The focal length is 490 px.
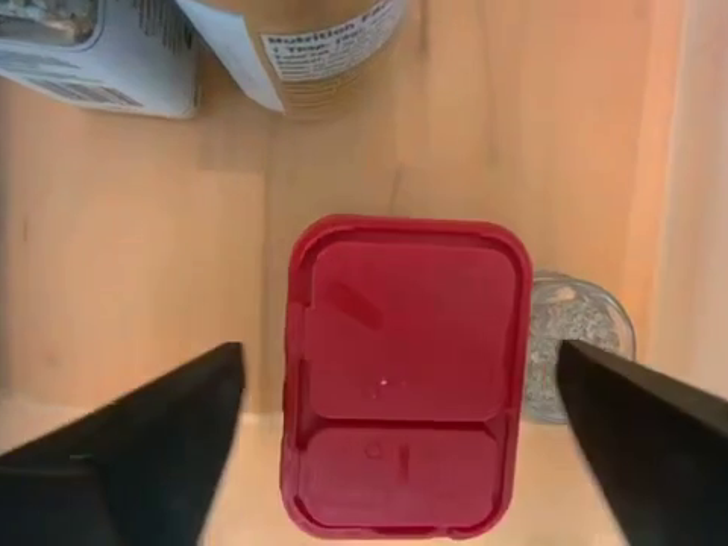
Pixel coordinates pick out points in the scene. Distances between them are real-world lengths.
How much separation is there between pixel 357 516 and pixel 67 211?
141 millimetres

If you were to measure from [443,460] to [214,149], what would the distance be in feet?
0.417

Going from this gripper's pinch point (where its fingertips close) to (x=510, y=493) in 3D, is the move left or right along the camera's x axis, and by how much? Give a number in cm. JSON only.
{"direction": "right", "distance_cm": 1.9}

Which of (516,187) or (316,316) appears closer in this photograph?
(316,316)

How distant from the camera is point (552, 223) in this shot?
0.177 m

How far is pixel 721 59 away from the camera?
175mm

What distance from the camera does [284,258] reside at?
17.3 centimetres

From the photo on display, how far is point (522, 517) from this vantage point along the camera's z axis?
187 mm

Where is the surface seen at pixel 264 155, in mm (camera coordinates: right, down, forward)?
(-34, -41, 170)

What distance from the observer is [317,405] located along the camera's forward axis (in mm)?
91

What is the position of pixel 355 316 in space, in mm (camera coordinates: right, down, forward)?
(-2, 8, 90)

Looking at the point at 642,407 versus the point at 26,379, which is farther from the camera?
the point at 26,379

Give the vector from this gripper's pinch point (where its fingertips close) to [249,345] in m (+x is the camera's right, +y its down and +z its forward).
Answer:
(-0.051, 0.006, 0.066)

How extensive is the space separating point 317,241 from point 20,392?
0.473ft

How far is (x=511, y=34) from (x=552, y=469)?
0.160m

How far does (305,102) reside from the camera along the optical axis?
14.1 centimetres

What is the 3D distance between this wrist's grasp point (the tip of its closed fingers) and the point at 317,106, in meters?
0.086

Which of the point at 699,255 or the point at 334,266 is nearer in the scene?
the point at 334,266

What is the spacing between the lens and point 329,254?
8.9cm

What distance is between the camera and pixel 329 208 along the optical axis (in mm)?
173

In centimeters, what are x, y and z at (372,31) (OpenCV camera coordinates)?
(0.2, -5.1, 10.3)

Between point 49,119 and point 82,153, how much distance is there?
1.5 cm

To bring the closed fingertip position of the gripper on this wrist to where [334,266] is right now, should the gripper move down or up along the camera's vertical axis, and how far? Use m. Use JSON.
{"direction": "up", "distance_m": 0.021}

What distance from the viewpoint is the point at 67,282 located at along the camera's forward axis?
168 millimetres

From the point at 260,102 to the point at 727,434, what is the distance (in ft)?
0.461
